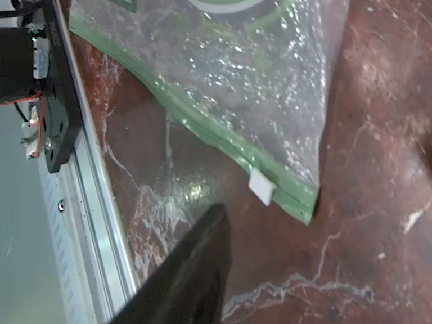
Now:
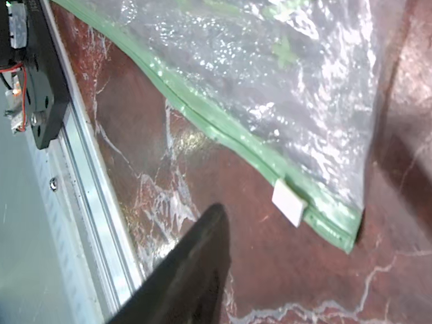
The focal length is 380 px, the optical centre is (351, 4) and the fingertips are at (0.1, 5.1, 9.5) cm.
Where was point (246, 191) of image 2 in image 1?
[231, 186]
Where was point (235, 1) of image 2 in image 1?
[225, 22]
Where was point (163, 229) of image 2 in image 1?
[159, 235]
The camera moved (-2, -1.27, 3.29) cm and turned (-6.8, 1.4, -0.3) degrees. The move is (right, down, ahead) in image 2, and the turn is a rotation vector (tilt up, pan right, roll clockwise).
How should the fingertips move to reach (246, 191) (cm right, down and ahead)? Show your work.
Same point in image 1: (231, 186)
Lens distortion: small
Corrected for the turn = (231, 186) rotated by (6.8, -1.4, 0.3) degrees = (226, 134)
Parallax in y = 134 − 191 = -57 px
Pixels from centre = 134 − 4 = 130 px
Depth = (focal length × move down − pixels from centre × move ahead) ÷ parallax = (380 × (-1.27) − 130 × 3.29) ÷ (-57) = (-482.6 − 427.7) ÷ (-57) = -910.3 ÷ (-57) = 16.0 cm
Right of the camera ≈ -4.4 cm
Down from the camera ≈ 7.3 cm
Offset = (right, down, depth) − fingertips = (-4.4, 7.3, 16.0) − (0.1, 5.1, 9.5) = (-4.5, 2.2, 6.5) cm
Is that point where the fingertips would close? no
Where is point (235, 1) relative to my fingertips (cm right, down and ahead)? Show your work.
Same point in image 1: (225, 22)
Lens distortion: small, but non-square pixels can throw off triangulation
Depth by eye ≈ 14.4 cm
Right of the camera = (x − centre x) × depth ÷ focal length = (235 − 351) × 14.4 ÷ 380 = -4.4 cm
Down from the camera = (y − centre y) × depth ÷ focal length = (1 − 4) × 14.4 ÷ 380 = -0.1 cm
Offset = (right, down, depth) − fingertips = (-4.4, -0.1, 14.4) − (0.1, 5.1, 9.5) = (-4.5, -5.2, 4.9) cm
Is that point where the fingertips would close? no
